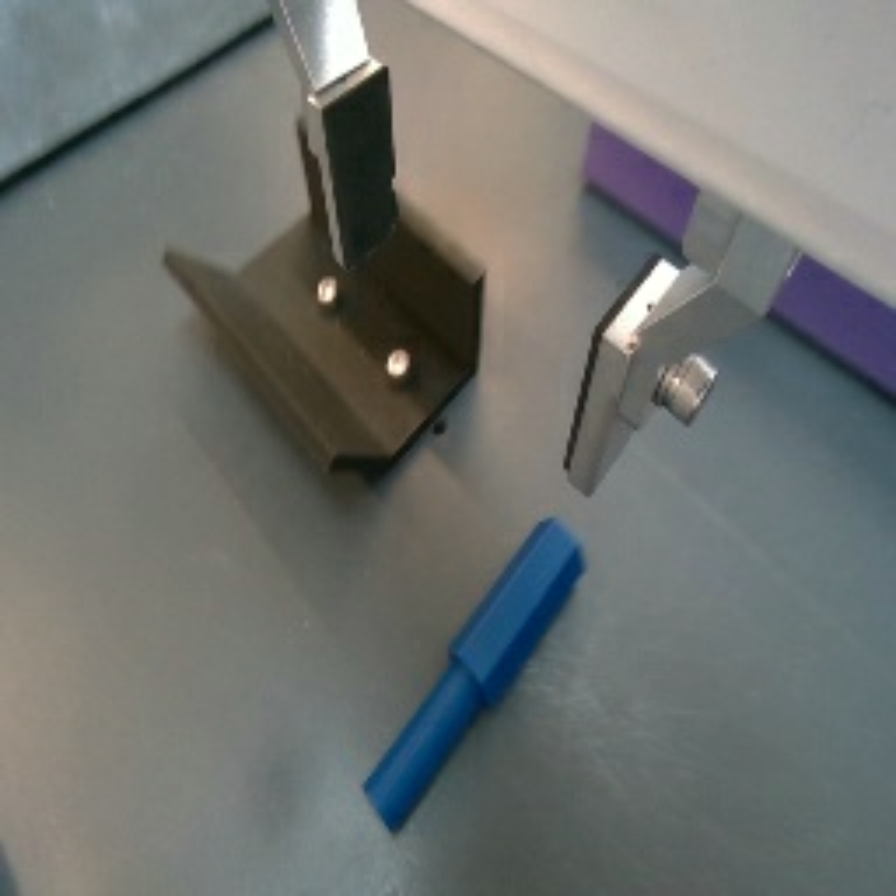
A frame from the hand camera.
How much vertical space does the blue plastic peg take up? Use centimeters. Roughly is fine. It's 2 centimetres tall.
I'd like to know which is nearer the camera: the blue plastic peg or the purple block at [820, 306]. The closer one is the blue plastic peg.
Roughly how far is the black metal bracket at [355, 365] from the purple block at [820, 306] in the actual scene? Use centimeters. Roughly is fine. It's about 22 centimetres.
